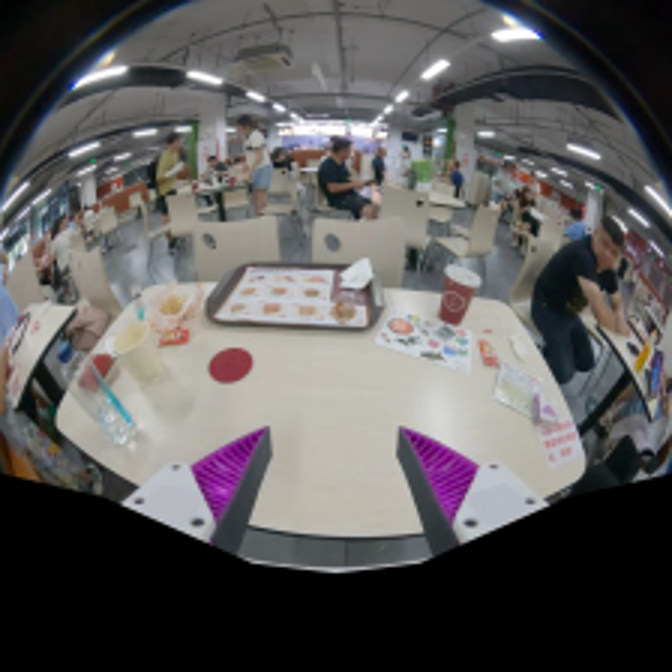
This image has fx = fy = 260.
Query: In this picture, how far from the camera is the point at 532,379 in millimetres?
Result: About 453 mm.
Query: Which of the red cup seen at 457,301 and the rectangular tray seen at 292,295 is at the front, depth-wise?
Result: The red cup.
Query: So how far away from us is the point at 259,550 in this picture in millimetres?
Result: About 743 mm.
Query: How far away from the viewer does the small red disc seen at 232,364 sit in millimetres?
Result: About 472 mm.
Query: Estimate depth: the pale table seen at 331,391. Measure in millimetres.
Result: About 440 mm.
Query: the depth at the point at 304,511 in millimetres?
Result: About 282 mm.
